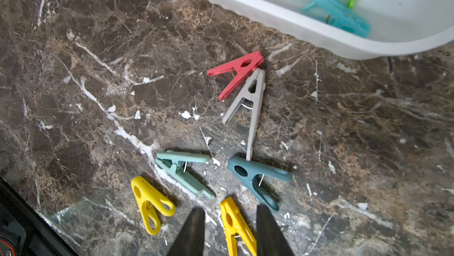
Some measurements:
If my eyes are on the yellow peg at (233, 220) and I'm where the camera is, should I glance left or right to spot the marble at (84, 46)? left
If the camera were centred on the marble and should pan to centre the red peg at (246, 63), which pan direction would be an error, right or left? left
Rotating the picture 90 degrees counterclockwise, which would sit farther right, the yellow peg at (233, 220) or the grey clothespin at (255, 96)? the yellow peg
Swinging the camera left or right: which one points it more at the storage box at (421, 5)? right
